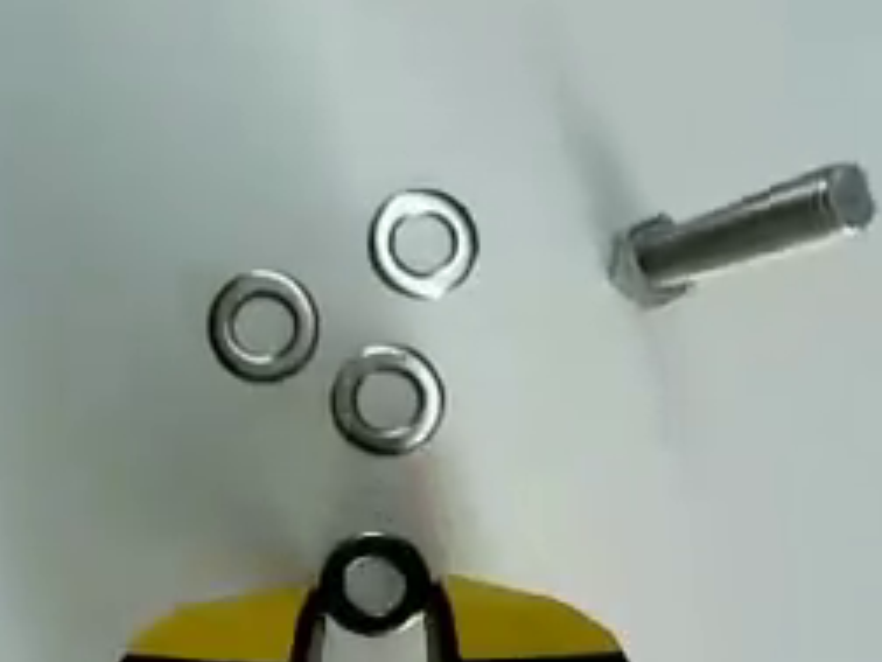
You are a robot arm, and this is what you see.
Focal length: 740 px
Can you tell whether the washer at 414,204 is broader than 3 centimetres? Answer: No.
